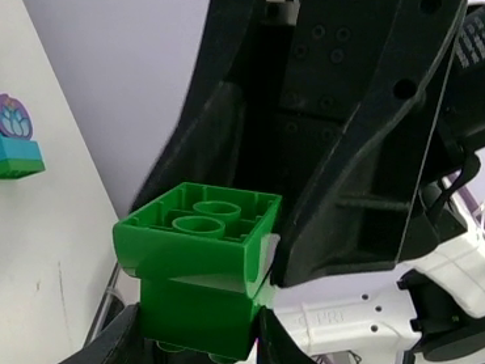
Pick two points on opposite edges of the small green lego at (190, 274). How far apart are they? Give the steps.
Physical size ~ 4.7 cm
Opposite edges: (184, 347), (199, 184)
Size in pixels = sqrt((199 - 184)**2 + (347 - 184)**2) = 164 px
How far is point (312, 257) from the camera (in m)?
0.15
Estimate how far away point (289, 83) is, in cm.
20.4
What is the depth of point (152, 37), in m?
0.66
